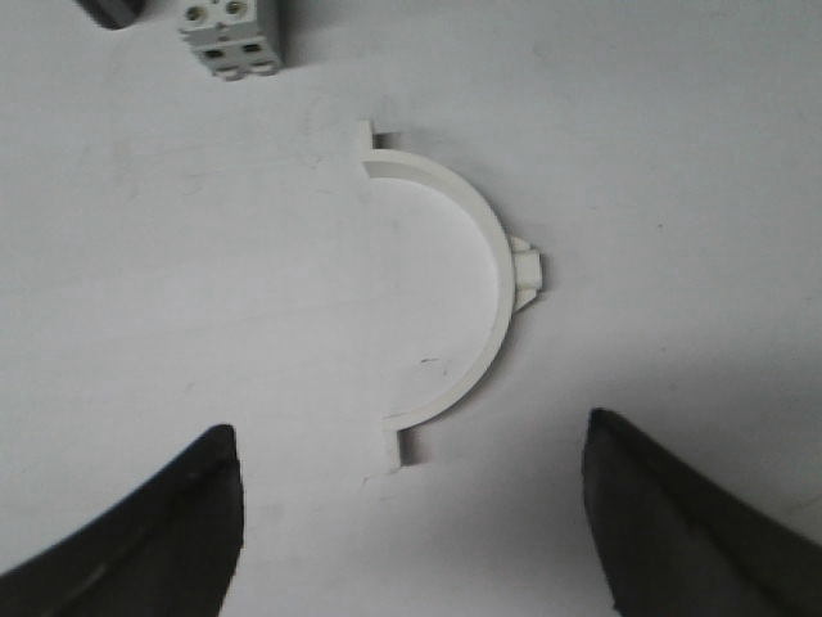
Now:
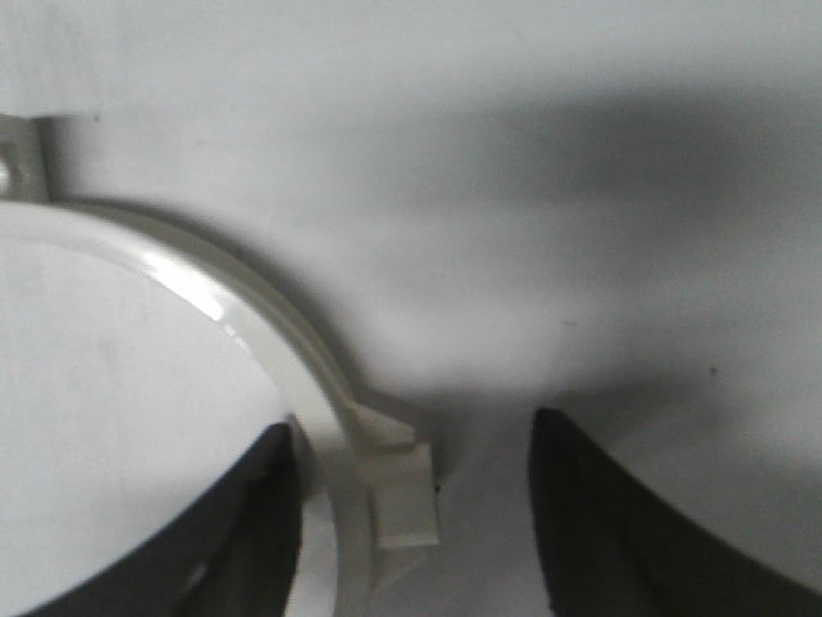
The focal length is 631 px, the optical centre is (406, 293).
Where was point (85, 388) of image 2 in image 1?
[385, 240]
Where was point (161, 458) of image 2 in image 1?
[416, 270]
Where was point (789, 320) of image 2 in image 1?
[697, 207]
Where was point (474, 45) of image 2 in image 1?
[551, 102]
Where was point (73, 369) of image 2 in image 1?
[381, 232]
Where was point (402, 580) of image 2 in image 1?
[524, 328]
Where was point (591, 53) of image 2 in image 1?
[599, 103]
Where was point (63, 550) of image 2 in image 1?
[370, 312]
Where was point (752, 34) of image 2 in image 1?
[666, 94]
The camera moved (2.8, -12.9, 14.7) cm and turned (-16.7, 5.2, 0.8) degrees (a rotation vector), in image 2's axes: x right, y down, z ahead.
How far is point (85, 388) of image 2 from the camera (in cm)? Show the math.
Match in image 1: (385, 240)
Lens distortion: small
With the camera's turn undone = (385, 240) rotated by (16.7, -5.2, -0.8) degrees = (321, 44)
Shift in y = 44 - 388 = -344 px
Pixels from centre = 44 - 293 = -249 px
Depth = (focal length * move down - pixels from centre * move ahead) / shift = (631 * (-12.9) - (-249) * 14.7) / (-344) = (-8139.9 - (-3660.3)) / (-344) = -4479.6 / (-344) = 13.0 cm
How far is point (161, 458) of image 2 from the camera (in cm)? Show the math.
Match in image 1: (416, 270)
Lens distortion: small
With the camera's turn undone = (416, 270) rotated by (16.7, -5.2, -0.8) degrees = (355, 78)
Shift in y = 78 - 458 = -380 px
Pixels from centre = 78 - 293 = -215 px
Depth = (focal length * move down - pixels from centre * move ahead) / shift = (631 * (-12.9) - (-215) * 14.7) / (-380) = (-8139.9 - (-3160.5)) / (-380) = -4979.4 / (-380) = 13.1 cm
